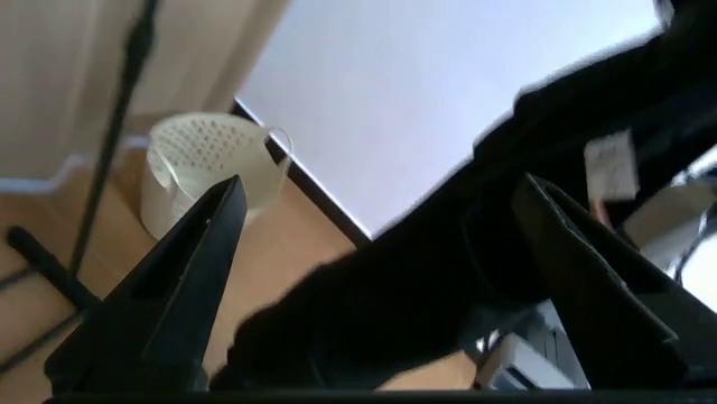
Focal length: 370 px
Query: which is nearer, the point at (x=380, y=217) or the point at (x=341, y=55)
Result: point at (x=341, y=55)
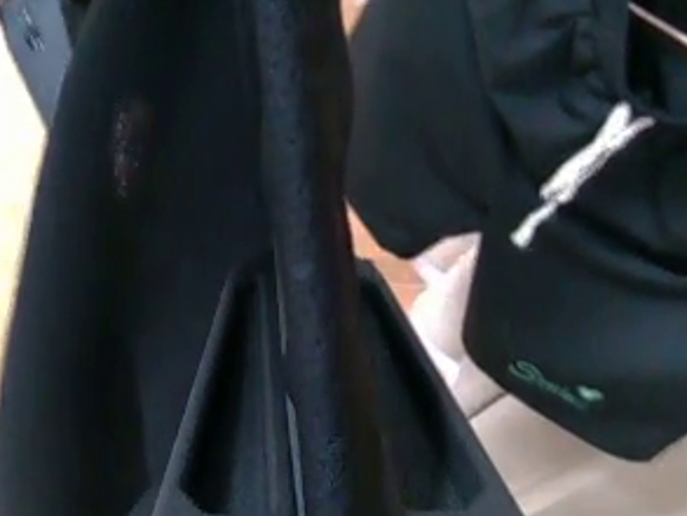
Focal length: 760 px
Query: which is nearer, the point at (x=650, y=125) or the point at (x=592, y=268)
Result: point at (x=650, y=125)
